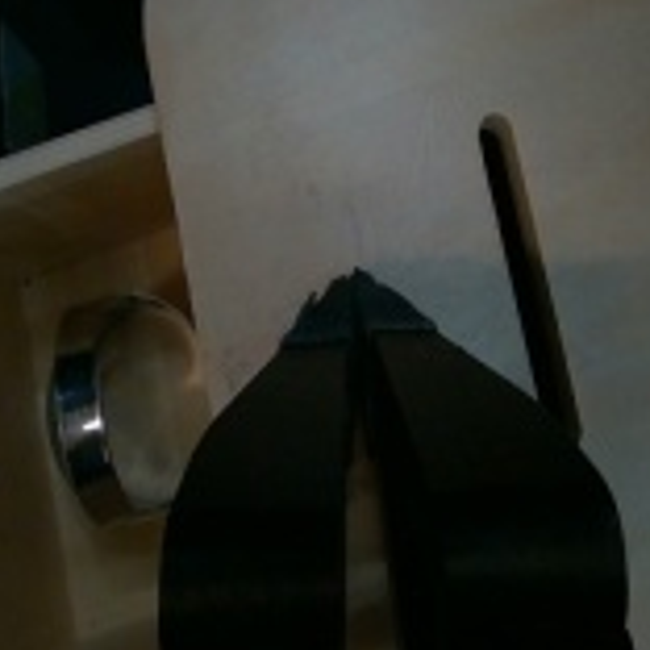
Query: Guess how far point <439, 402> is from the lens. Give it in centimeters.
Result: Somewhere near 10 cm.
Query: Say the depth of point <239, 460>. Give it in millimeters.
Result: Maybe 84 mm.
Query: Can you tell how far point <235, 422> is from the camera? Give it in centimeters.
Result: I'd estimate 9 cm.
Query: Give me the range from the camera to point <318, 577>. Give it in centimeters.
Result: Depth: 7 cm.
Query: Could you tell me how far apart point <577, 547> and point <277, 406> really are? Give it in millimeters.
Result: approx 43 mm
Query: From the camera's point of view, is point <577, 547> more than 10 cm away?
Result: Nope
